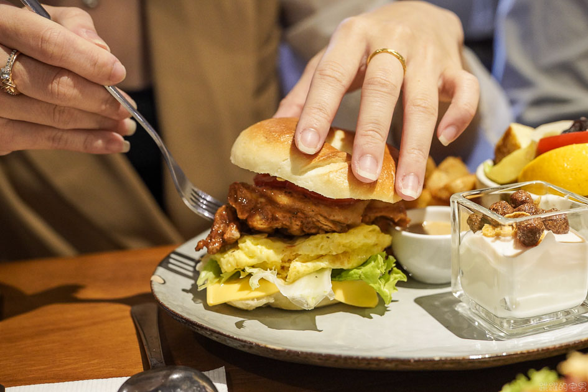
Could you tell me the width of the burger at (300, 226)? ~111 millimetres
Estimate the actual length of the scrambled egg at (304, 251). ~95 millimetres
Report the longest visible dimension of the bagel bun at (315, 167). ~83 millimetres
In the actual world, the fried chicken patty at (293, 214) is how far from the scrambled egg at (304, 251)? ~21 millimetres
